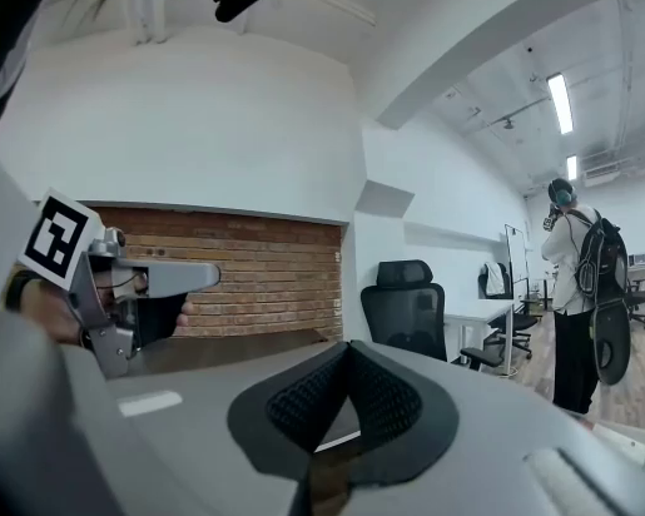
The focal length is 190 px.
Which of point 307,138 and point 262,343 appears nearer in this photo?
point 262,343

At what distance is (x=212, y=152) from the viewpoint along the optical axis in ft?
2.87

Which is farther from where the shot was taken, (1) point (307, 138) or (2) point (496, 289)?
(2) point (496, 289)

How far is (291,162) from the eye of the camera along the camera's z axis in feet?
3.38

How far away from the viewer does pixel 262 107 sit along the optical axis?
98.0 cm

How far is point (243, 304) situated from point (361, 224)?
0.82 m

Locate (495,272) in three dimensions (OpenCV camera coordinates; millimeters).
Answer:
(2101, 206, 1745)

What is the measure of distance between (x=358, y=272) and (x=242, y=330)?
728 mm

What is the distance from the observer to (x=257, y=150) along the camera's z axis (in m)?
0.96

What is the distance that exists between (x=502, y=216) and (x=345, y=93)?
284.5 centimetres

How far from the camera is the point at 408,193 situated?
1077 millimetres

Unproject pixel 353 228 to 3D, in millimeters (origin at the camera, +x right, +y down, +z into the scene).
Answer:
(185, -176, 1101)

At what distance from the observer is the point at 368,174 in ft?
3.18

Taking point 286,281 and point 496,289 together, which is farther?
point 496,289

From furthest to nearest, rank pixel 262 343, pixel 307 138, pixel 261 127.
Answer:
pixel 307 138
pixel 261 127
pixel 262 343

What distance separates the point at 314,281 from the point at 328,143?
0.91m

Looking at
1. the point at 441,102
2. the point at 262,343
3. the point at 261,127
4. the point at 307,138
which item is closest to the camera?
the point at 262,343

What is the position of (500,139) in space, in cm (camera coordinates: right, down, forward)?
(254.0, -173.9, 171.6)

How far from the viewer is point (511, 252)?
181.8cm

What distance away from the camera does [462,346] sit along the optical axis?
5.168 feet

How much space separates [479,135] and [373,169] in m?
2.38

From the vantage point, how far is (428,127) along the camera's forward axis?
1.60m

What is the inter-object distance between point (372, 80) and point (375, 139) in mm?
581
